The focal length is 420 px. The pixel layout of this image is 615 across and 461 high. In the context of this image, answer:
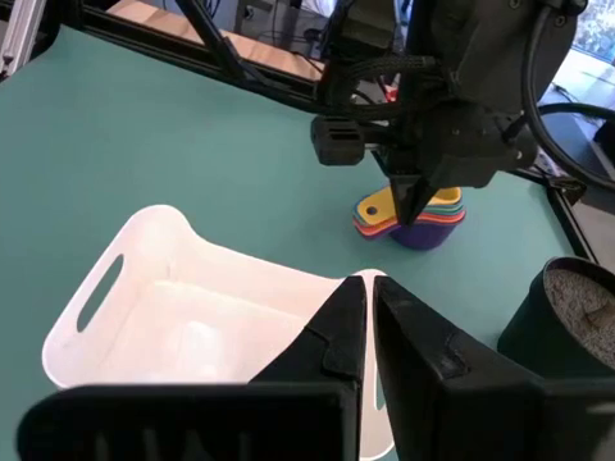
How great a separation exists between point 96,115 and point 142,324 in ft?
0.863

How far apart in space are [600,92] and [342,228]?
3952 mm

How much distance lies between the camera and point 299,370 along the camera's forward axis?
6.2cm

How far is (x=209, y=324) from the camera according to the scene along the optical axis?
1.087 feet

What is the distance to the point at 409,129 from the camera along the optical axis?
30.3 centimetres

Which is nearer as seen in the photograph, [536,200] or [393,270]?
[393,270]

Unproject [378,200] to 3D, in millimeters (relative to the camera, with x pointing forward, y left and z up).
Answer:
(389, -67, 28)

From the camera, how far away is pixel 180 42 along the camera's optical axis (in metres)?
0.583

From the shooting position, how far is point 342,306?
86 mm

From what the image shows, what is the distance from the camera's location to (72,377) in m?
0.238

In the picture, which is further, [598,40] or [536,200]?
[598,40]

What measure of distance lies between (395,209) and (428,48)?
14.2 centimetres

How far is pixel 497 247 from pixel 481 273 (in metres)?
0.062

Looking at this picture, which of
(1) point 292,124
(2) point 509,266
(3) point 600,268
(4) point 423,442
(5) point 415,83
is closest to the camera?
(4) point 423,442

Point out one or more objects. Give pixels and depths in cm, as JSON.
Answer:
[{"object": "measuring cups", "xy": [414, 238], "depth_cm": 43.8}]

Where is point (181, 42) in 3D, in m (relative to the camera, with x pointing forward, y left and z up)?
(0.583, 0.172, 0.258)

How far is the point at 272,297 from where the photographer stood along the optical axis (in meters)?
0.344

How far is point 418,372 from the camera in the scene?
2.55 inches
